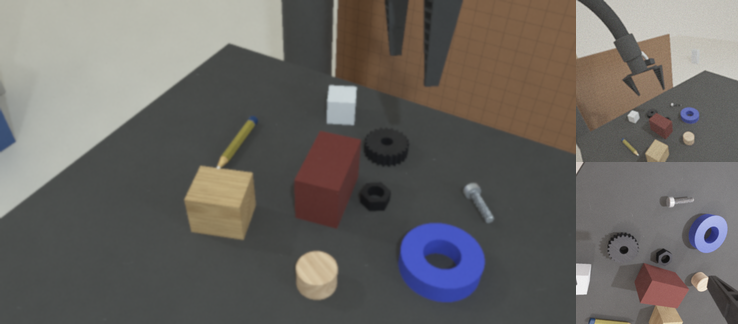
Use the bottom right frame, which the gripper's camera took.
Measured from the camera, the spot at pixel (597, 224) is 177mm away.
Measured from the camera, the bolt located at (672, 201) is 186mm away.
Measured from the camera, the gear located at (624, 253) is 191mm away.
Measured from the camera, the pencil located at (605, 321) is 234mm away.
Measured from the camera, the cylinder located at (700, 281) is 258mm away.
